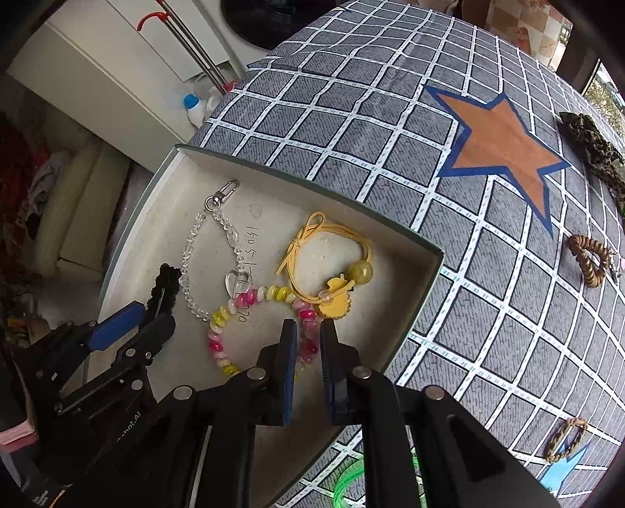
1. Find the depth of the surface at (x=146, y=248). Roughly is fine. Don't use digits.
one hundred eighty-seven millimetres
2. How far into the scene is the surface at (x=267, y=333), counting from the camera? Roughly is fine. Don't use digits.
one hundred forty-four millimetres
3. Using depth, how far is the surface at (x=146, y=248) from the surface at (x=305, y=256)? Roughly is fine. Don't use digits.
one hundred fifty-four millimetres
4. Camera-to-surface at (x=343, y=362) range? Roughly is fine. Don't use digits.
eighty millimetres
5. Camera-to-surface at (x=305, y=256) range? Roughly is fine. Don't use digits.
one hundred forty-seven millimetres
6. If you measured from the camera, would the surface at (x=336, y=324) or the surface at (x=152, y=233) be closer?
the surface at (x=336, y=324)
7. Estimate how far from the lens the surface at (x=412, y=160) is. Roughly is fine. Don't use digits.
one hundred forty-six millimetres
